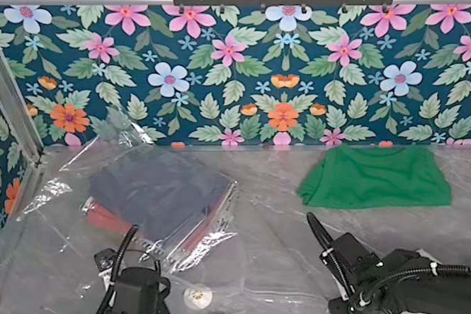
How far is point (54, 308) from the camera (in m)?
0.972
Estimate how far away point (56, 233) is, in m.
1.079
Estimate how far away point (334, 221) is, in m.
1.096
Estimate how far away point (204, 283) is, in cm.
100.3
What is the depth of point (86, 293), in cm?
99.3
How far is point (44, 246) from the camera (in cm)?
108.2
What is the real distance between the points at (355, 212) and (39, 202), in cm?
68.4
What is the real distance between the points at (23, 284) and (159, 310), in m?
0.329
